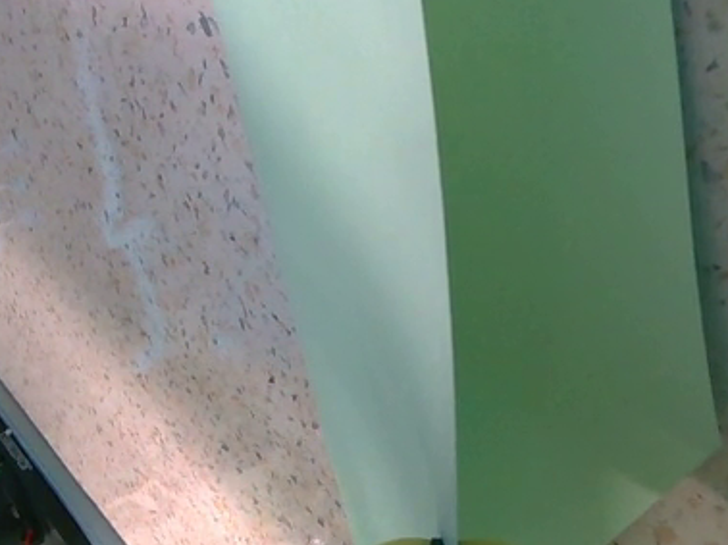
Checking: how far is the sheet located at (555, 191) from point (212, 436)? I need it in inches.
about 6.7 inches
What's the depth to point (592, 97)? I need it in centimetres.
about 7.6 centimetres
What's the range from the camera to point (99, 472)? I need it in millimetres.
about 352 millimetres
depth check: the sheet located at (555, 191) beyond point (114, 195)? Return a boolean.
false
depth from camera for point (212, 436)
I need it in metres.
about 0.225 metres
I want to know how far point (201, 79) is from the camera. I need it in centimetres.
about 16.2 centimetres
